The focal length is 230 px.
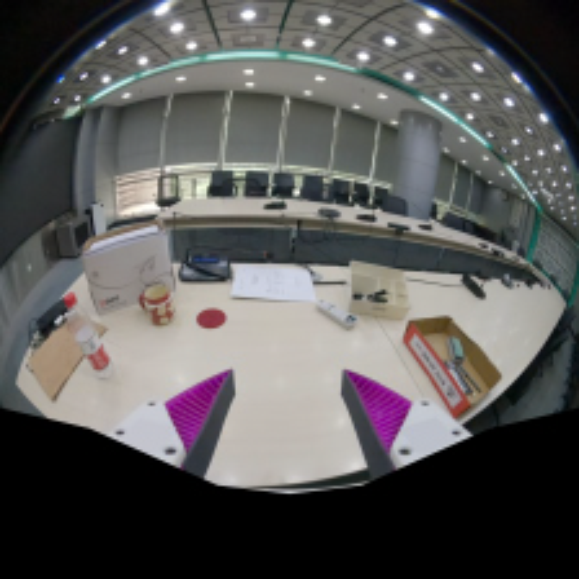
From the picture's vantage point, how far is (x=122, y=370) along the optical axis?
0.41 meters

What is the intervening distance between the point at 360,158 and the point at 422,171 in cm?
223.3

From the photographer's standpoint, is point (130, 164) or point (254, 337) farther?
point (130, 164)

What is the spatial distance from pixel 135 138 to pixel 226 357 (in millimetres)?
5495

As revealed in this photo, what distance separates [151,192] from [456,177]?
9486 millimetres

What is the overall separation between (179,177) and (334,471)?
5.19 meters

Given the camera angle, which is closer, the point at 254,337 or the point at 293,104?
the point at 254,337

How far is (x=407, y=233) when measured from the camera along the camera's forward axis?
80.95 inches

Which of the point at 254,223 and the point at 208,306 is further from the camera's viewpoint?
the point at 254,223

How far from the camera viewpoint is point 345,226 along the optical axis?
196.9cm

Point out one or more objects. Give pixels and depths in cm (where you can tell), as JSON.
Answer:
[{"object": "open box", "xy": [451, 365]}, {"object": "red disc", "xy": [210, 319], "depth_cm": 63.6}]

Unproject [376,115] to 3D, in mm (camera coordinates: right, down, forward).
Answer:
(2179, -4433, 4140)

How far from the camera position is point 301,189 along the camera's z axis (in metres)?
4.79

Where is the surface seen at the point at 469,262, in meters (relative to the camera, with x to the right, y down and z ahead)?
(3.754, -0.545, 3.607)

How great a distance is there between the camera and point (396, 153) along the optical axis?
3785 mm

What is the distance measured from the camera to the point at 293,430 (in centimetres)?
37.5

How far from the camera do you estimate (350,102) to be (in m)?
3.62

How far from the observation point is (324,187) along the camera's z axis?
513.6 cm
